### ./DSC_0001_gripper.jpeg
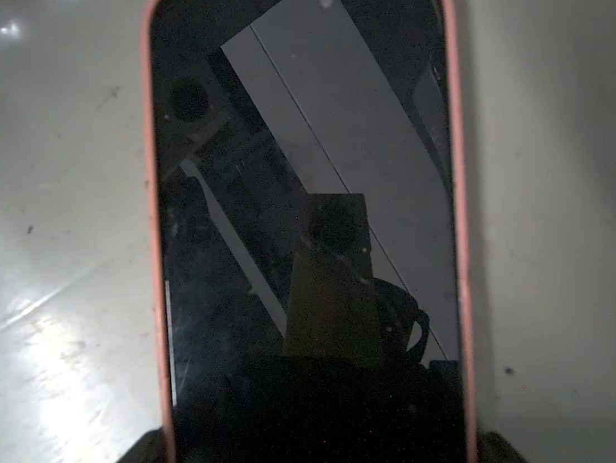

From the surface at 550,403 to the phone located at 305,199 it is 8.0 cm.
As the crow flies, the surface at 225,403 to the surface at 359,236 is 5.0 cm.
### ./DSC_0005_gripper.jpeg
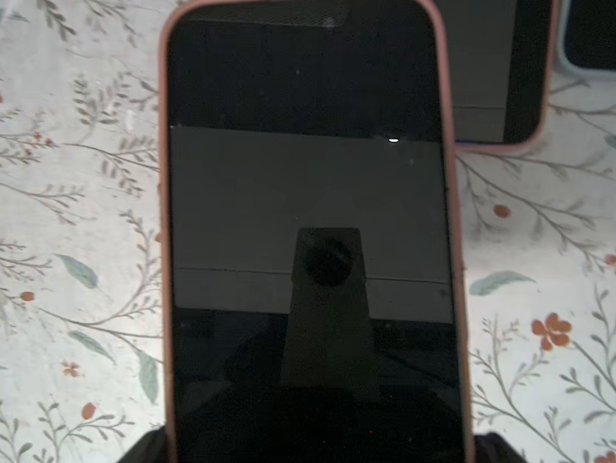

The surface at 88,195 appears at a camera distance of 20.9 cm.
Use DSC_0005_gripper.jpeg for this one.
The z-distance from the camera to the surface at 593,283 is 18.0 cm.
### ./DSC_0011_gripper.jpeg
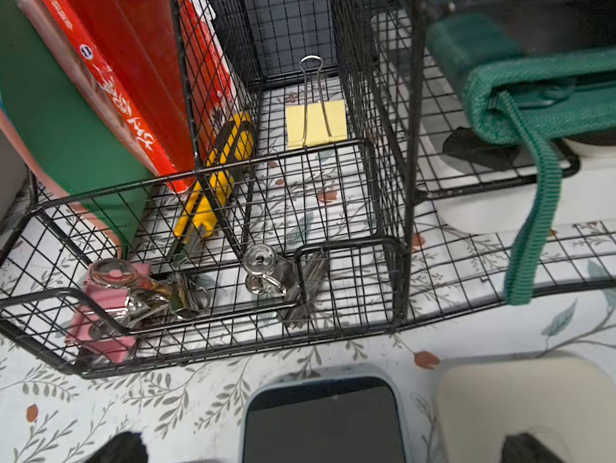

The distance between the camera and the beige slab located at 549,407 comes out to 16.0 cm.
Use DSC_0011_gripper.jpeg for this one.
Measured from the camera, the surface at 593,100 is 13.3 cm away.
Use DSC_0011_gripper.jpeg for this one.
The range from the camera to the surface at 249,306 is 22.4 cm.
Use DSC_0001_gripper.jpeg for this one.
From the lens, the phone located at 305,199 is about 9.1 cm away.
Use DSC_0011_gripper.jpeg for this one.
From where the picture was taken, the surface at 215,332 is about 22.0 cm away.
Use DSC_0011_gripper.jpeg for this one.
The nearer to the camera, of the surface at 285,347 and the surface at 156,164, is the surface at 285,347.
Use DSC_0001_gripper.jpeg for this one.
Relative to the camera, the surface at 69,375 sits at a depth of 10.2 cm.
